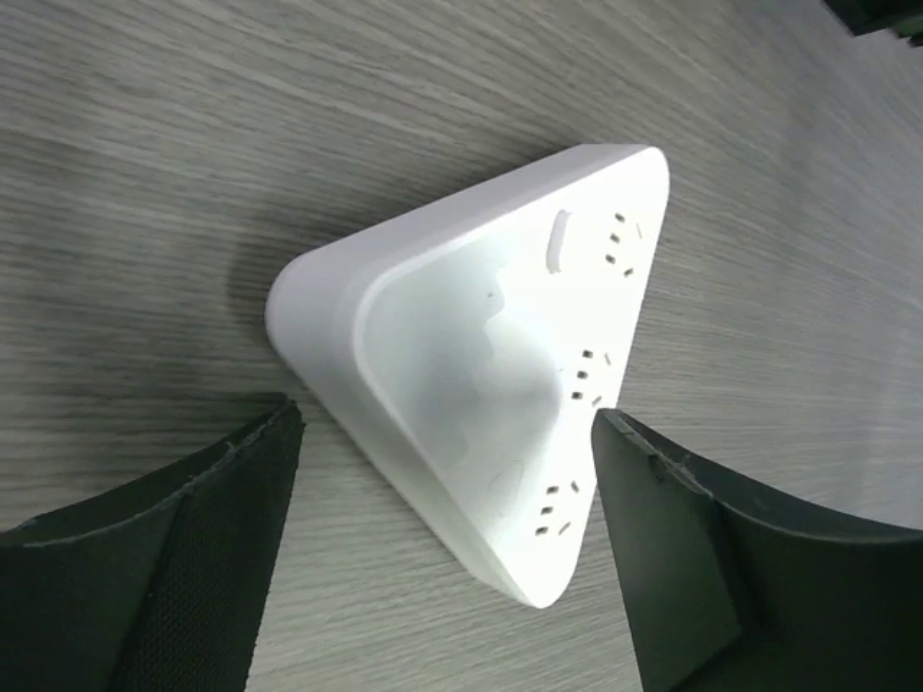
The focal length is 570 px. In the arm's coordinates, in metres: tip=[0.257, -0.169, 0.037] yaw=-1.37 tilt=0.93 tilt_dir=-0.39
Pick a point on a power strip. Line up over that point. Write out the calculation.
Power strip: at (459, 332)
Spot straight below the gripper: (449, 418)
Gap right in the picture ~ -0.014 m
Gap up in the picture ~ 0.025 m
Picture right, in the arm's axes = (cos(yaw), sin(yaw)) = (cos(-1.37), sin(-1.37)) = (0.199, -0.980)
Picture up, in the arm's axes = (-sin(yaw), cos(yaw)) = (0.980, 0.199)
Move = gap right * picture right + gap up * picture up = -0.014 * (0.199, -0.980) + 0.025 * (0.980, 0.199) = (0.022, 0.019) m
Target = tip + move = (0.257, -0.169) + (0.022, 0.019) = (0.279, -0.150) m
Distance to move = sqrt(0.022**2 + 0.019**2) = 0.029 m
Lined up already (within 0.02 m)? 0.029 >= 0.02, so no
